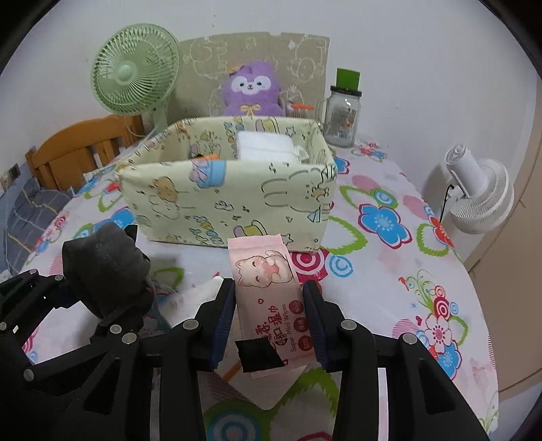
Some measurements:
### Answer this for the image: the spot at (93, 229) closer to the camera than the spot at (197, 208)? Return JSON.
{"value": false}

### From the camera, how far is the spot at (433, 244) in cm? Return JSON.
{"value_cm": 22.2}

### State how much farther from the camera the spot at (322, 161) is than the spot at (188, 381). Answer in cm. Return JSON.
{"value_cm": 11.8}

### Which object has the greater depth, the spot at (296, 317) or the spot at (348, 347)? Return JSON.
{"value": "spot at (296, 317)"}

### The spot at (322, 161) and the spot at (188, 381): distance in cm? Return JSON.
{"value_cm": 17.2}

